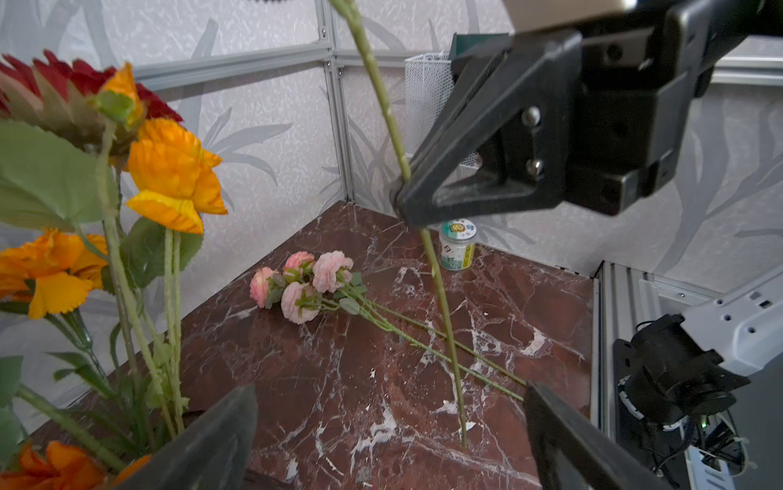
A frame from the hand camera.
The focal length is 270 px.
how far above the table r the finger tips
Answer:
Approx. 13.5 in.
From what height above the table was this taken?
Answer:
Approx. 17.3 in.
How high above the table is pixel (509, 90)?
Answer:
Approx. 16.5 in.
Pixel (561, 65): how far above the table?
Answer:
Approx. 16.7 in.
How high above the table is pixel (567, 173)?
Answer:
Approx. 15.1 in.
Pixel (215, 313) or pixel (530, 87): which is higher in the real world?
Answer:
Pixel (530, 87).
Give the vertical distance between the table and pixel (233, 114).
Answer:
Approx. 11.7 in.
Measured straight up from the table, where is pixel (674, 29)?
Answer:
Approx. 17.1 in.
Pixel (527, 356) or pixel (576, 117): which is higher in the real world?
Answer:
Pixel (576, 117).
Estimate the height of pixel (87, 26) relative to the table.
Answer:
Approx. 17.4 in.
